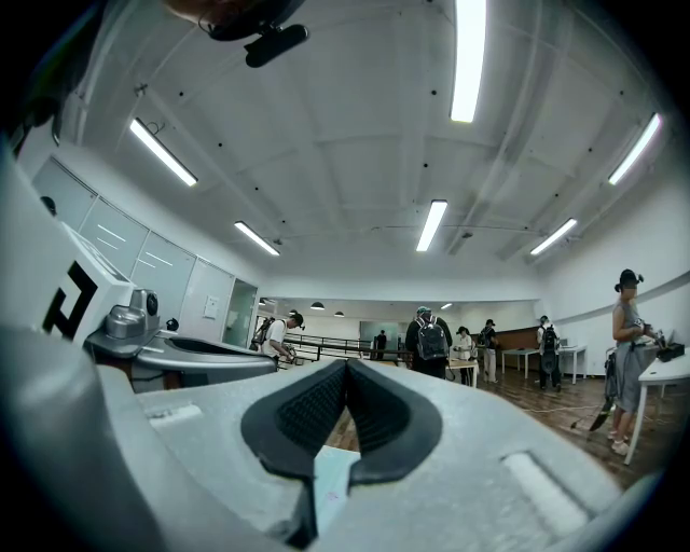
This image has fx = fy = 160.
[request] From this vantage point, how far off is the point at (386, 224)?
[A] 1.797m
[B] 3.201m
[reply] B
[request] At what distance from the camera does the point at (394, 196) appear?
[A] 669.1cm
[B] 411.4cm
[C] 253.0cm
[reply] C
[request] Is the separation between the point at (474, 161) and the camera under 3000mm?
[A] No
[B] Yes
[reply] B
